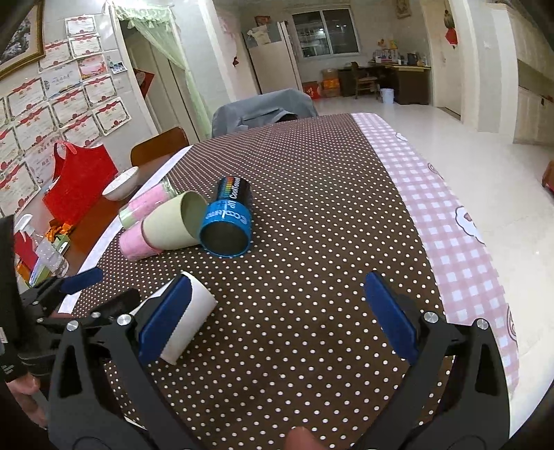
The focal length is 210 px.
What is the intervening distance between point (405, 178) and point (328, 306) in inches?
9.88

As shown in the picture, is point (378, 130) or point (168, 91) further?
point (168, 91)

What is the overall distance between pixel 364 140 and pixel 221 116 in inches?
29.21

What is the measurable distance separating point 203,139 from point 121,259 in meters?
2.26

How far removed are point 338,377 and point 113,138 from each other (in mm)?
1530

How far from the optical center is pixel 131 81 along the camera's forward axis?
3.541 feet

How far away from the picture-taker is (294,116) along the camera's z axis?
0.84 meters

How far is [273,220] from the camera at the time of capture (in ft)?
1.02

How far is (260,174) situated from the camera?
1.407 ft

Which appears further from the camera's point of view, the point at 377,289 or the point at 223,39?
the point at 223,39

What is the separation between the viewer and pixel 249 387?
0.14m

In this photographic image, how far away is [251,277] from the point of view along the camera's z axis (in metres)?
0.24

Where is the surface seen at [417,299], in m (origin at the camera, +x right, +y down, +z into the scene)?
(0.135, 0.083, 0.163)

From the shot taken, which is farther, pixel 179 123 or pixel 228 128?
pixel 179 123

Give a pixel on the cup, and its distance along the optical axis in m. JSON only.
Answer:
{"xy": [189, 320], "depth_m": 0.175}

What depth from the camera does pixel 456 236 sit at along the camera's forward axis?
198mm

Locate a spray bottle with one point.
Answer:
(42, 242)

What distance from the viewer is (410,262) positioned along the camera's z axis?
7.71 inches

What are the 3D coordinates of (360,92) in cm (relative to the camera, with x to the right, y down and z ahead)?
(168.0, -246.9, 363.8)
